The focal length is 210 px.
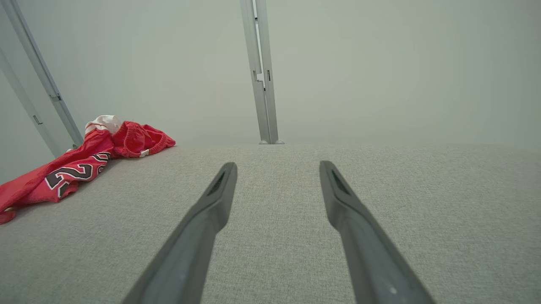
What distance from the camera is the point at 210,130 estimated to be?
858 mm

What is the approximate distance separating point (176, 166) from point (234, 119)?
0.418m

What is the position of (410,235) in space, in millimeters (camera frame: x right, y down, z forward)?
(157, 93, 230)

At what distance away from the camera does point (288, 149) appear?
1.510 feet

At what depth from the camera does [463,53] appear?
56.1cm

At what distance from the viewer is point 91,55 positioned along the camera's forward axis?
2.664 ft

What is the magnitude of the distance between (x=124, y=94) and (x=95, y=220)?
74.8 cm

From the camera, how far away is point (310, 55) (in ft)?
2.137

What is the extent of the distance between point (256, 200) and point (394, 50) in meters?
0.607

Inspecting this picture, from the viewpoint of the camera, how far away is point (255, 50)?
681 millimetres

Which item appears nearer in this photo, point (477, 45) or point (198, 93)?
point (477, 45)

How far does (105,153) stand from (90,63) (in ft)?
2.114

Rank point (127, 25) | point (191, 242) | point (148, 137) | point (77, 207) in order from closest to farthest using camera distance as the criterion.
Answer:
point (191, 242) → point (77, 207) → point (148, 137) → point (127, 25)

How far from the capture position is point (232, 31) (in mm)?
670

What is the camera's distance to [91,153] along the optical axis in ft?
1.463

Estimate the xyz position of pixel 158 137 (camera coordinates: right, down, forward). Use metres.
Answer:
(-0.288, -0.039, 0.535)

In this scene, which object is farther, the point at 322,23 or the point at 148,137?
the point at 322,23

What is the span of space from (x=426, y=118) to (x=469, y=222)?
1.764 feet

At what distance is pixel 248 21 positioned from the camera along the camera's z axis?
2.115 feet

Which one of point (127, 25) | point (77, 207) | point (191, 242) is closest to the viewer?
point (191, 242)

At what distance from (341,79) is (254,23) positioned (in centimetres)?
32.4

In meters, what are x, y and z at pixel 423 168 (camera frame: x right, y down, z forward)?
(0.255, 0.026, 0.341)

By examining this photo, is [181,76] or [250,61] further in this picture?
[181,76]
